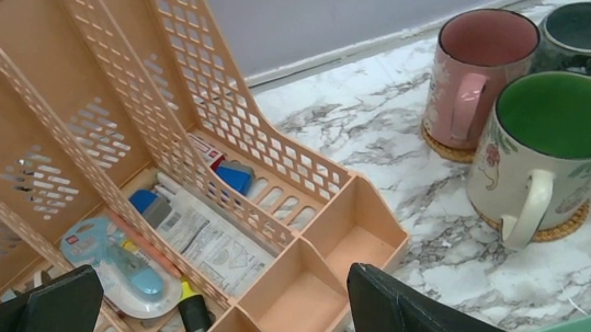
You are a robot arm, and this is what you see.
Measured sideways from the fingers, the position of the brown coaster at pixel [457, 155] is 248 millimetres right.
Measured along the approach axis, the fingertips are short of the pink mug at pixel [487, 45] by 326 millimetres.
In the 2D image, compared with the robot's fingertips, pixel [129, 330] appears lower.
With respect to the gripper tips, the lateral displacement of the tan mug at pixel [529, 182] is 241 millimetres right.
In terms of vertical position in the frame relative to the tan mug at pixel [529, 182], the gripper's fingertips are further down.
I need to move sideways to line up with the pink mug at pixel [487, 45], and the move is 255 millimetres right.
